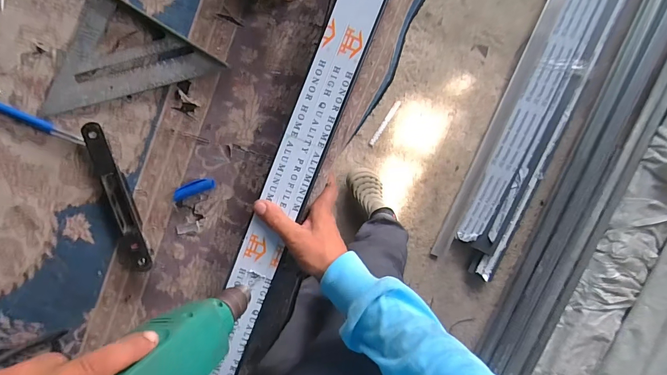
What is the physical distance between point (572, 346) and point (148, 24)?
1.582 meters

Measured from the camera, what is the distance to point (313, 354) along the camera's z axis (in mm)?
514

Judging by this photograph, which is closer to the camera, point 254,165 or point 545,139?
point 254,165

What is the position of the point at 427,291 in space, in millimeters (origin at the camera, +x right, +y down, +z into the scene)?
(346, 383, 1283)

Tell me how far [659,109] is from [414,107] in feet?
2.814

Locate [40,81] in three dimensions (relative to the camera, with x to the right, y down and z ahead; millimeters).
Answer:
(-369, -133, 448)

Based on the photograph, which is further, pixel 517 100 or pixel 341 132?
pixel 517 100

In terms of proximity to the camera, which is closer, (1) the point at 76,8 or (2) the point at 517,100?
(1) the point at 76,8

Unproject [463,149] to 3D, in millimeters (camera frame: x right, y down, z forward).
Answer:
(452, -131, 1222)

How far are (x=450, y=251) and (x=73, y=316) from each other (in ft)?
3.564

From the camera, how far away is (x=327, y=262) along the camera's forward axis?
0.412m

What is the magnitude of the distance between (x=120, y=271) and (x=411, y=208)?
0.950m

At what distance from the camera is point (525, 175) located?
1.195 metres

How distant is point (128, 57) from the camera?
44.4cm

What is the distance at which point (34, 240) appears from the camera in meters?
0.462

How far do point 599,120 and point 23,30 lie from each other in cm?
149.4

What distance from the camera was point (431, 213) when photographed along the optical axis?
4.049 feet

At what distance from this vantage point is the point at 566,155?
1.203 m

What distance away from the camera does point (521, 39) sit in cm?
120.2

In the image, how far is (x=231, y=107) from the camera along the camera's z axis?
1.472 ft

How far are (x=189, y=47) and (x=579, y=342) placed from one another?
154.4 cm
